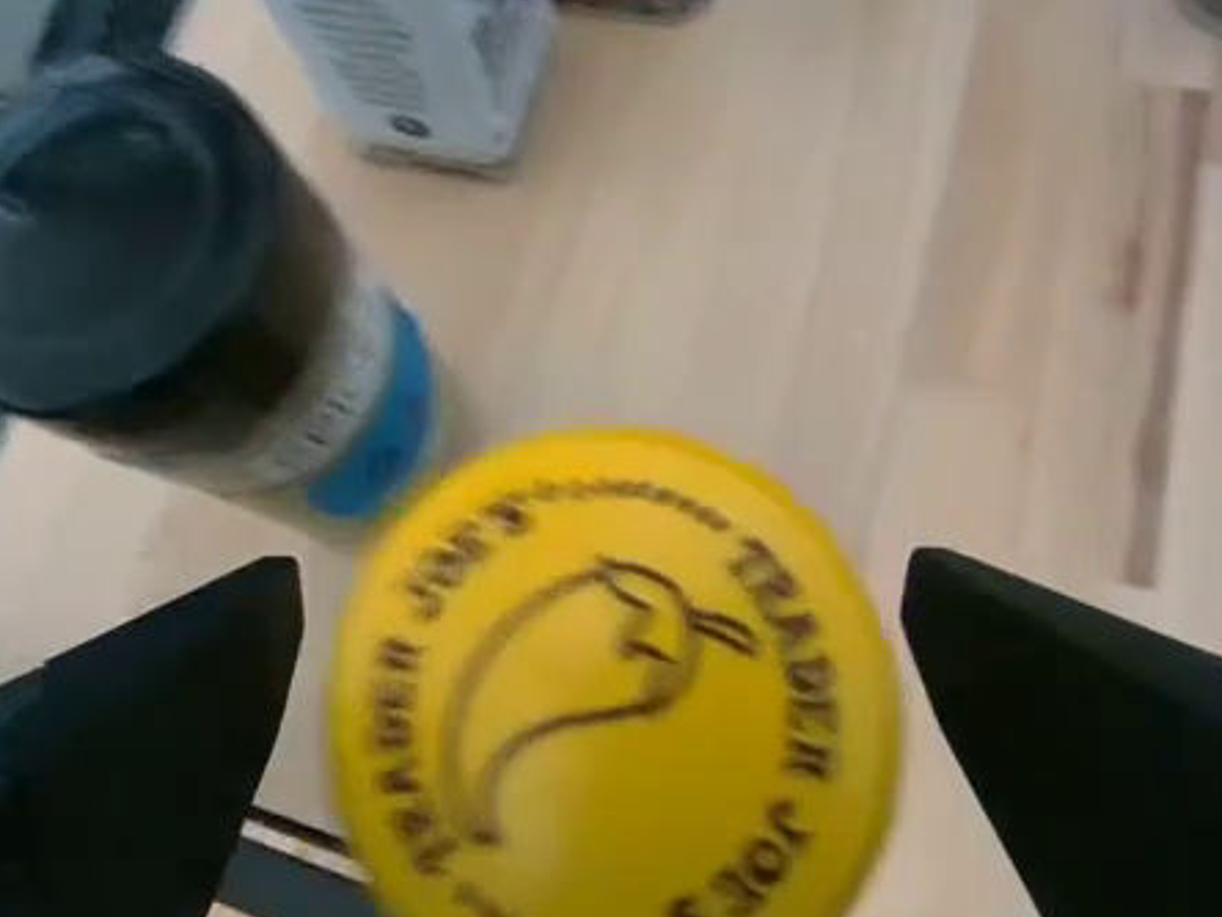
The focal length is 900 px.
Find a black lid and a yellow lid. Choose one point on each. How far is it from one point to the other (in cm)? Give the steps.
Black lid: pixel (97, 238), depth ≈ 9.5 cm
Yellow lid: pixel (617, 722), depth ≈ 7.0 cm
Gap across the image ≈ 6.9 cm
Depth gap = 9.5 − 7.0 = 2.5 cm
Straight-line distance = √(gap across the image² + depth gap²) = √(6.9² + 2.5²) = 7.3 cm
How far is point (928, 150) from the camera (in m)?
0.197
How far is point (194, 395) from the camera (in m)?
0.100
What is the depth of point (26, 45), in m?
1.444
